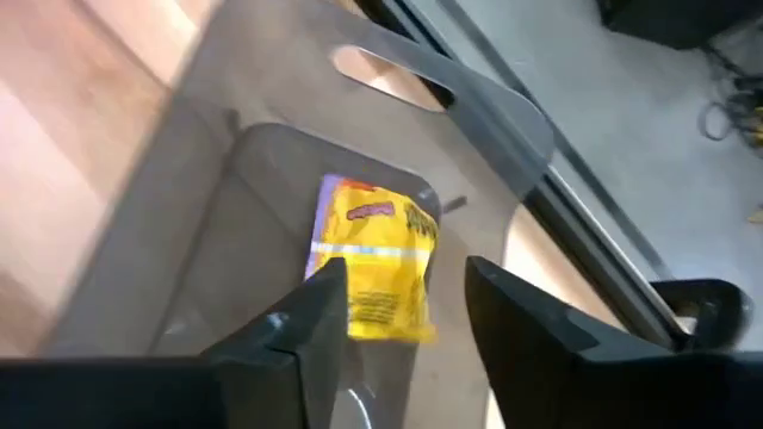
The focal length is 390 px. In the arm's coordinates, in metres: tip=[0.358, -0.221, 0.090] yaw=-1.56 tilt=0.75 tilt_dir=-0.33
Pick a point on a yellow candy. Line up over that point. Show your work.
Yellow candy: at (376, 257)
Going straight down, the gripper lands at: (344, 309)
Offset right in the picture ≈ 0.010 m
Offset up in the picture ≈ 0.023 m
Picture right, in the arm's axes = (cos(yaw), sin(yaw)) = (cos(-1.56), sin(-1.56)) = (0.011, -1.000)
Picture up, in the arm's axes = (-sin(yaw), cos(yaw)) = (1.000, 0.011)
Move = offset right × picture right + offset up × picture up = 0.010 × (0.011, -1.000) + 0.023 × (1.000, 0.011) = (0.023, -0.010) m
New position = tip + move = (0.358, -0.221) + (0.023, -0.010) = (0.381, -0.231) m
Length of the move = √(0.023² + (-0.010)²) = 0.025 m
Lined up to begin with (within 0.02 m)? 0.025 ≥ 0.02, so no
